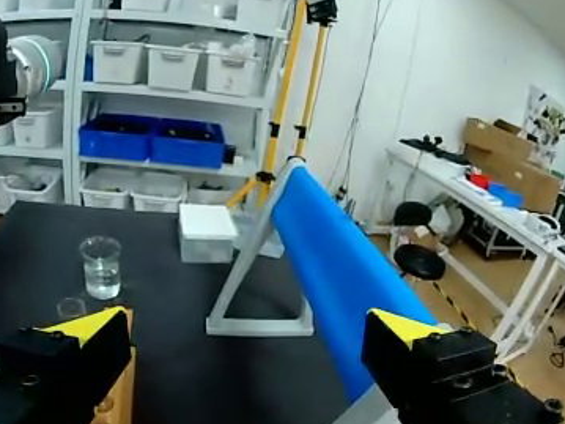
> For this image, determine the depth of point x=307, y=320. Report lengths in metres.
0.49 m.
> For this image, determine the depth of point x=181, y=33. Report lengths in metres.
1.91 m.
> For this image, determine the depth of point x=320, y=79. Report lengths in metres.
2.36 m.
> For this image, determine the depth of point x=444, y=194. Report lengths in metres.
3.04 m.
> For this image, determine the depth of point x=391, y=78. Report lengths in metres.
2.54 m.
> For this image, determine the depth of point x=126, y=177. Report lengths in metres.
2.02 m.
> Find out if point x=370, y=55 is farther than 1 m from the camera
Write 1 for yes and 0 for no.
1
> Measure point x=444, y=194 to point x=391, y=78, straight line. Report lengths in metres.
1.27 m.
